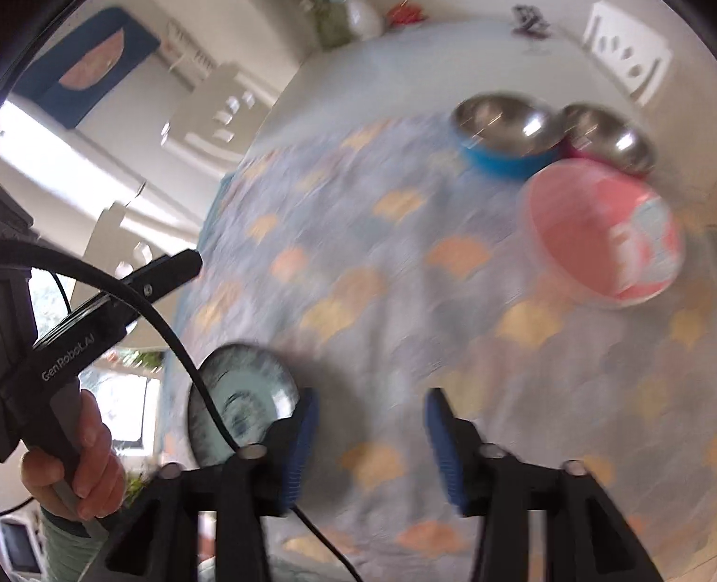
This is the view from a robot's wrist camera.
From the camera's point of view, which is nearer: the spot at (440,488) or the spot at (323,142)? The spot at (440,488).
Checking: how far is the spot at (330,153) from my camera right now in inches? About 15.7 inches.
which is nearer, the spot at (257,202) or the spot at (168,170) The spot at (257,202).
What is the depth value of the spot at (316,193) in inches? About 14.7 inches.
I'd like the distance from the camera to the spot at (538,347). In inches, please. About 8.2 inches.
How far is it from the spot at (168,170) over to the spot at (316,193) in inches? About 35.8 inches.
